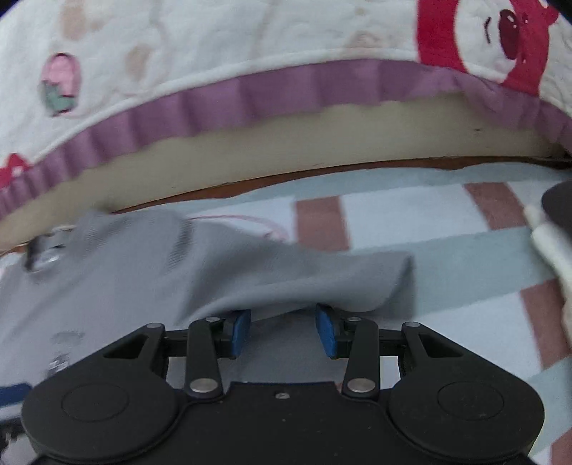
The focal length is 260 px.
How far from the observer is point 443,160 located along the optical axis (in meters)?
0.243

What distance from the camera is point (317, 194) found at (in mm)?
234

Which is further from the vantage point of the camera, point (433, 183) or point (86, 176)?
point (86, 176)

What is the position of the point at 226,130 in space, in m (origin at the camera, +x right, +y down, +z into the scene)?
(-0.056, -0.120, 0.251)

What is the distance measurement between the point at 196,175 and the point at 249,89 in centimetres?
12.0

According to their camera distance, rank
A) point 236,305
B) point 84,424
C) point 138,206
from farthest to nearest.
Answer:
point 138,206, point 236,305, point 84,424

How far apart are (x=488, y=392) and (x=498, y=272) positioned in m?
0.162

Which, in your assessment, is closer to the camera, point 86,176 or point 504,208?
point 504,208

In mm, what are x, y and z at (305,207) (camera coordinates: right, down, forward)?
(20, -34, 226)

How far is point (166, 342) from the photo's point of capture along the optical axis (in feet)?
0.276

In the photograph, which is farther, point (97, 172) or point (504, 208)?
point (97, 172)

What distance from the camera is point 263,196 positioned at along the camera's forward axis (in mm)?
245

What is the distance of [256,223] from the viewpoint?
0.733 ft

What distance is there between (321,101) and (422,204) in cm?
13.3

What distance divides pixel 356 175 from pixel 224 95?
5.79 inches

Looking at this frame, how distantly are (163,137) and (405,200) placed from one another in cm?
25.1

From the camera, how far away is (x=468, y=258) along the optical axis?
0.169 meters

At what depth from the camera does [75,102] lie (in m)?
0.198

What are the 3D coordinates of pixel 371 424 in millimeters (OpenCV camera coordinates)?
(18, 36, 44)

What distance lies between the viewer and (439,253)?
0.579ft

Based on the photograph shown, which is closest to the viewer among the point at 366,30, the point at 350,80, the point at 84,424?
the point at 84,424

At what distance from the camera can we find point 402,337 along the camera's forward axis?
8.5 centimetres

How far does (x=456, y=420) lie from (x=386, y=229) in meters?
0.173
